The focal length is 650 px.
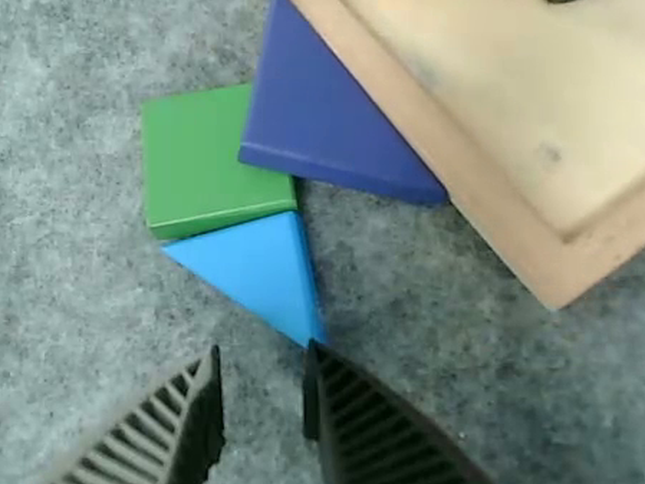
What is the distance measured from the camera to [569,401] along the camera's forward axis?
13.2 centimetres

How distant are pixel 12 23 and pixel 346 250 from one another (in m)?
0.12

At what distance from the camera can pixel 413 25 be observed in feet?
0.50

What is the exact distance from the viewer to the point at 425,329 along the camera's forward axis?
0.450 ft

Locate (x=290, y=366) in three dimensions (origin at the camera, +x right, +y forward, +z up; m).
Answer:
(-0.007, 0.139, -0.027)

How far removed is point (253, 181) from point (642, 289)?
0.08 metres

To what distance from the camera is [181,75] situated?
0.556 ft

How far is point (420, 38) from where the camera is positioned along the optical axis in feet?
0.50

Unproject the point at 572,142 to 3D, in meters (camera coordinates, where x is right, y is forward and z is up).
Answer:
(0.051, 0.141, 0.020)

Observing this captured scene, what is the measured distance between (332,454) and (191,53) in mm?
116

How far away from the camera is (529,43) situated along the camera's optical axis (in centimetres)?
14.7

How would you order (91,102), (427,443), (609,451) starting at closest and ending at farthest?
(427,443) → (609,451) → (91,102)

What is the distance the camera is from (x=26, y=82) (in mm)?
177

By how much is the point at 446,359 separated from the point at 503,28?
0.07 m

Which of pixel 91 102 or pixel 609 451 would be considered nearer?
pixel 609 451

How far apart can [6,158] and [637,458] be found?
162mm

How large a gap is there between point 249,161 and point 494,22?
6.3cm

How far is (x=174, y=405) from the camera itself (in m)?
0.11

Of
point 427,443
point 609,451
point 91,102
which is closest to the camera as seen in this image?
point 427,443

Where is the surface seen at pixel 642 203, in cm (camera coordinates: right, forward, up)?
(6.1, 13.2, 0.7)

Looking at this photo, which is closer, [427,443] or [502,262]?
[427,443]

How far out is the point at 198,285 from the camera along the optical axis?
148mm
